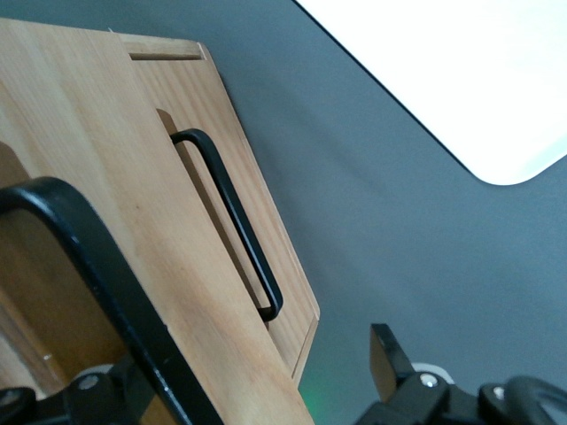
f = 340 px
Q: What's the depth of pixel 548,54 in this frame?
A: 26.2 centimetres.
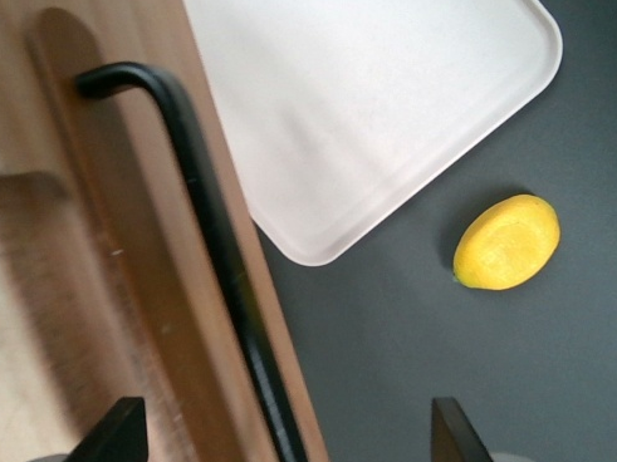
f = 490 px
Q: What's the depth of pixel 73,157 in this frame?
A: 15.3 centimetres.
